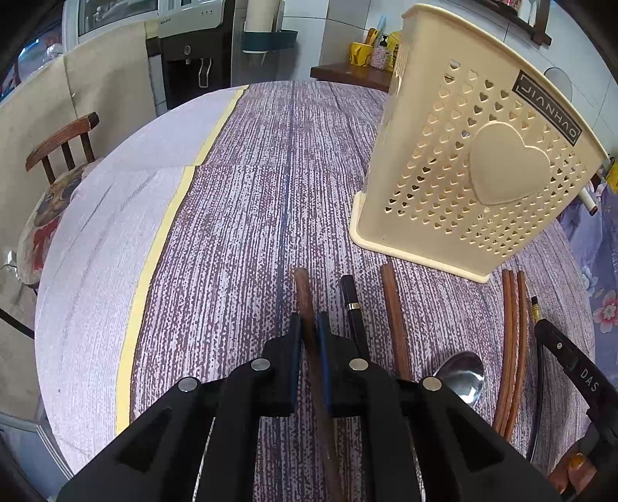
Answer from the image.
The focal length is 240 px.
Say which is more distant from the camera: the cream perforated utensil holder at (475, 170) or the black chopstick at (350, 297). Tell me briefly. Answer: Looks like the black chopstick.
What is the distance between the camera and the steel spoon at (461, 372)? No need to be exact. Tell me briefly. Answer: The steel spoon at (461, 372) sits about 0.10 m away.
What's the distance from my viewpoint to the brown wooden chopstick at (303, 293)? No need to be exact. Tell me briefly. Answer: Roughly 0.14 m.
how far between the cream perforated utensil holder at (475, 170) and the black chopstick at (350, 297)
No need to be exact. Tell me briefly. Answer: Somewhere around 0.10 m.
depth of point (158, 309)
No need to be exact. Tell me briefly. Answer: Somewhere near 0.12 m.
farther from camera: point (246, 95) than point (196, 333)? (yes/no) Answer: Yes
